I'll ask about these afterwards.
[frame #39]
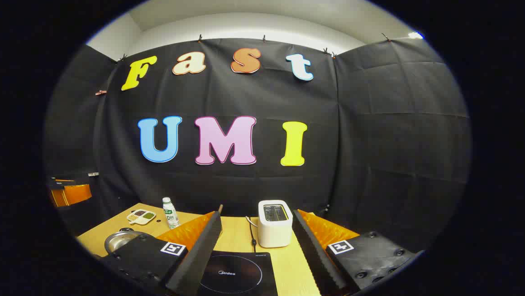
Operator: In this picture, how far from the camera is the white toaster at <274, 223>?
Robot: 447 millimeters
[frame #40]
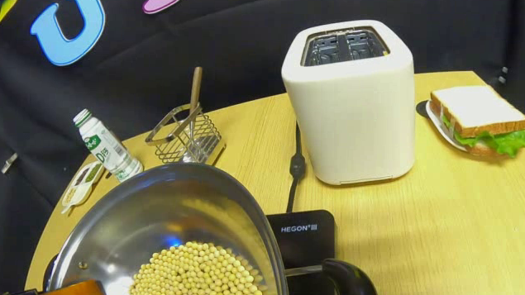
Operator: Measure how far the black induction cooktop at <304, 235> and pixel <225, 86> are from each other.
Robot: 598 millimeters
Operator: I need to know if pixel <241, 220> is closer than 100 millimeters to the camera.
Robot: no
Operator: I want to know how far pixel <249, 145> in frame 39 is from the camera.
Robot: 883 millimeters
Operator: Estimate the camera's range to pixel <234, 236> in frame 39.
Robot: 554 millimeters
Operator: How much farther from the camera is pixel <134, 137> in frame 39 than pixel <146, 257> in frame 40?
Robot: 437 millimeters
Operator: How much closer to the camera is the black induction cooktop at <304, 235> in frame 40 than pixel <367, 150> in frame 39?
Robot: 535 millimeters
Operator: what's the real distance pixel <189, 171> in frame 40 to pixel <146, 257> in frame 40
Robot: 124 millimeters
